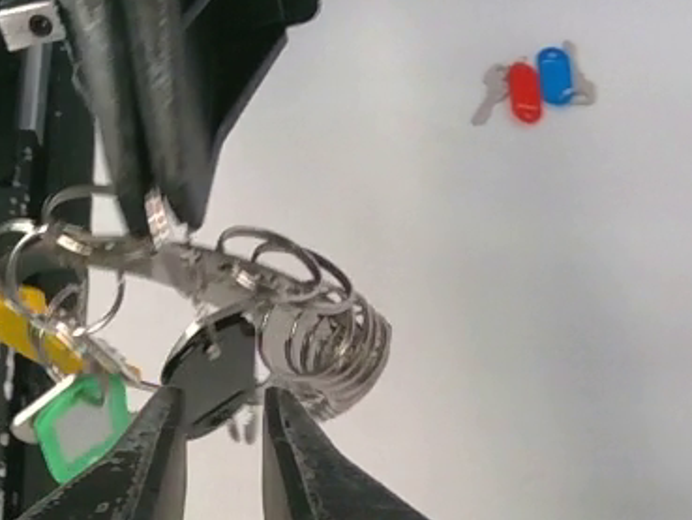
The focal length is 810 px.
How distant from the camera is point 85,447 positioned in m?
0.166

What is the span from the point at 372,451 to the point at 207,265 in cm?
32.3

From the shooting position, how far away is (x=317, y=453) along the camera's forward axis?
10.8 centimetres

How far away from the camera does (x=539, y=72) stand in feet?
1.898

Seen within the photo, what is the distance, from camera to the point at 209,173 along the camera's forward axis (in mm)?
142

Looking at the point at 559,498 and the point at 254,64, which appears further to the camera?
the point at 559,498

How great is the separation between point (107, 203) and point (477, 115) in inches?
9.86

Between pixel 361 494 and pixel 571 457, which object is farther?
pixel 571 457

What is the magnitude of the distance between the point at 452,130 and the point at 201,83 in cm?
42.0

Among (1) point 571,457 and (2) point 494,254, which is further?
(2) point 494,254

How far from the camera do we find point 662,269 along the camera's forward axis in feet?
1.729

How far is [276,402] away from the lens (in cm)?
13.1

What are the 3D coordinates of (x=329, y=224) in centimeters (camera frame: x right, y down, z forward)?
(-1.3, -2.2, 51.2)

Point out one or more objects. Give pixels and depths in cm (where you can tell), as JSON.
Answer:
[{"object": "green tag", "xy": [79, 432], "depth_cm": 16.7}, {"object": "yellow strip", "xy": [15, 323]}, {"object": "key", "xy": [209, 367], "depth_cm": 15.8}]

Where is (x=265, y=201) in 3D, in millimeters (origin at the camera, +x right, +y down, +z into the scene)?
(-53, -36, 514)

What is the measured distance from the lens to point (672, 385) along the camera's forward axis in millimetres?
494

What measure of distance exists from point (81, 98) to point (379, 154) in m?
0.205

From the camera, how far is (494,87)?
572mm
